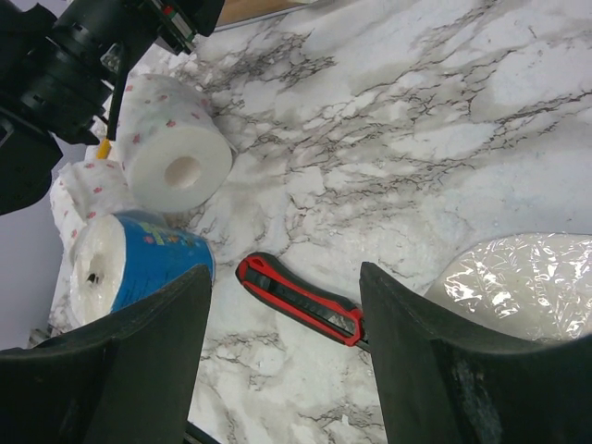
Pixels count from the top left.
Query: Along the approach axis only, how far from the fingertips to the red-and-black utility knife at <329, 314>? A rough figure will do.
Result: It's 2 in.
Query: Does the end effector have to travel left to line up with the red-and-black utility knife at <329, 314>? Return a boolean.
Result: False
